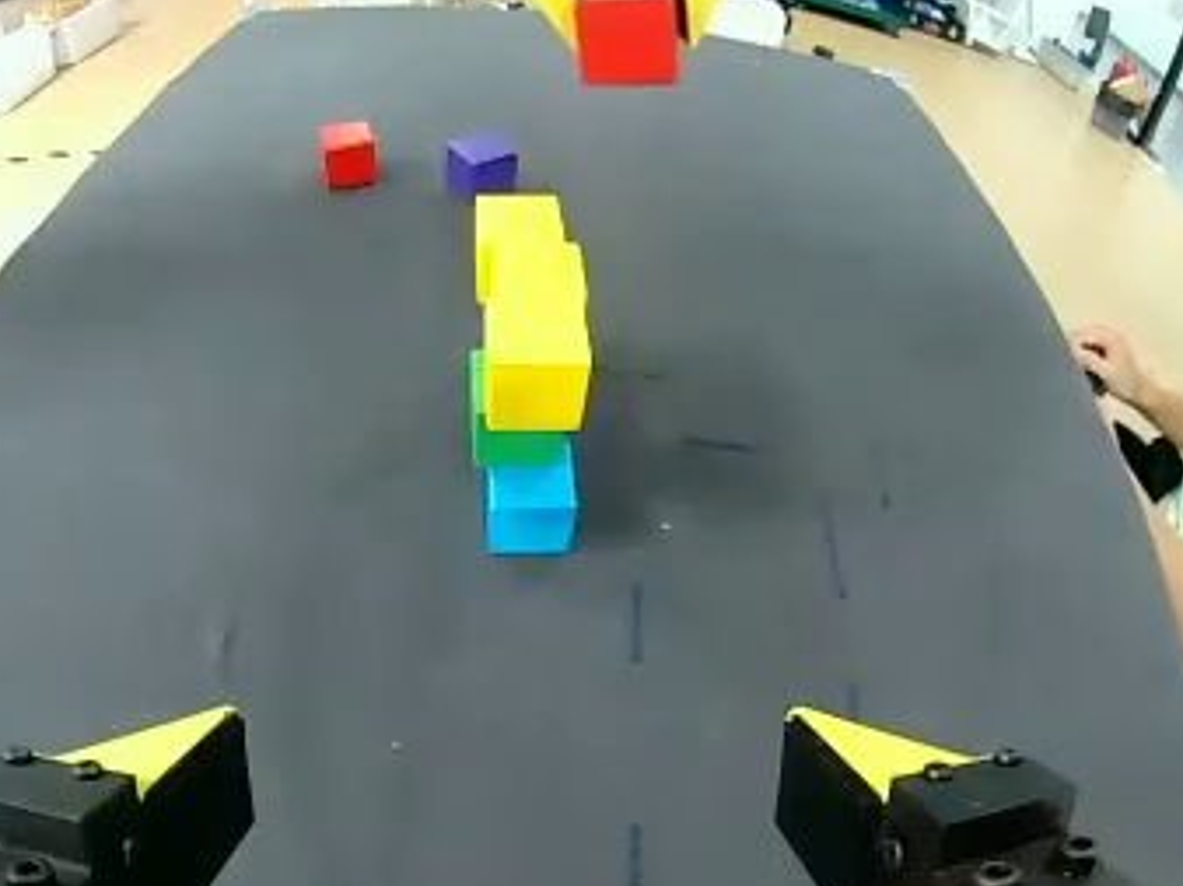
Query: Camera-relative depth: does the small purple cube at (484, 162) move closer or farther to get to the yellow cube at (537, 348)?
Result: Closer.
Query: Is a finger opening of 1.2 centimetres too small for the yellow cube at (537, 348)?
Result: Yes.
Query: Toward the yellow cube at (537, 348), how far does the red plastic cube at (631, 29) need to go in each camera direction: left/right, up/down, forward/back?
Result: 2.9 centimetres left, 10.0 centimetres down, 1.5 centimetres forward.
